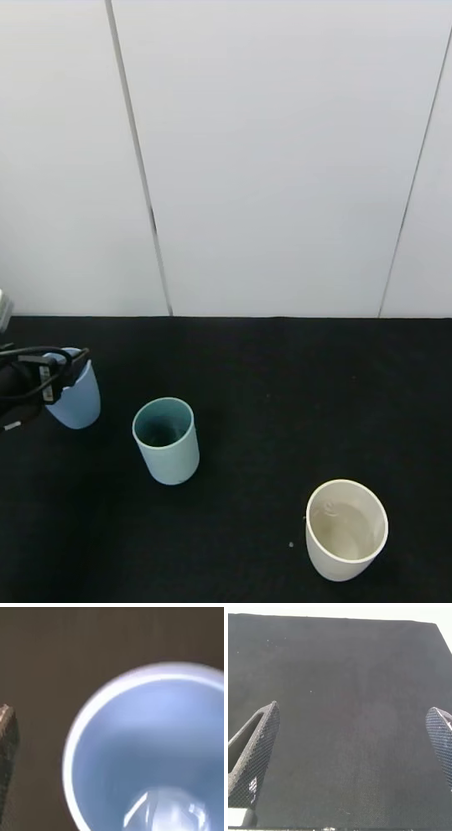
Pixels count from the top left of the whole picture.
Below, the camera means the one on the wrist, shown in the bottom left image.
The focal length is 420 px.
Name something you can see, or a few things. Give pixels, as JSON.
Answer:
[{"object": "little water", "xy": [170, 829]}]

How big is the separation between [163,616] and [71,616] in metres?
0.070

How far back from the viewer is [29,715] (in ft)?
0.943

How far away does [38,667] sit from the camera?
30.6 cm

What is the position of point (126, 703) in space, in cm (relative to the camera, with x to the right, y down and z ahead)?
(0.6, -0.6, 16.9)

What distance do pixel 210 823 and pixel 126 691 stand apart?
105 mm

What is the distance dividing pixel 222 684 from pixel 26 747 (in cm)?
15.4

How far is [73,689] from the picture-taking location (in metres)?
0.294

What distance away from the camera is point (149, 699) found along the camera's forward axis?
0.172m

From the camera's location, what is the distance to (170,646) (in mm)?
297

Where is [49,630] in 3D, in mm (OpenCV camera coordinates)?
(-46, -66, 321)

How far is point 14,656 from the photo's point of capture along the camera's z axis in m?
0.313

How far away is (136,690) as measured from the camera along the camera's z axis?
6.51 inches

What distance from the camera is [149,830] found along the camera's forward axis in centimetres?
23.4
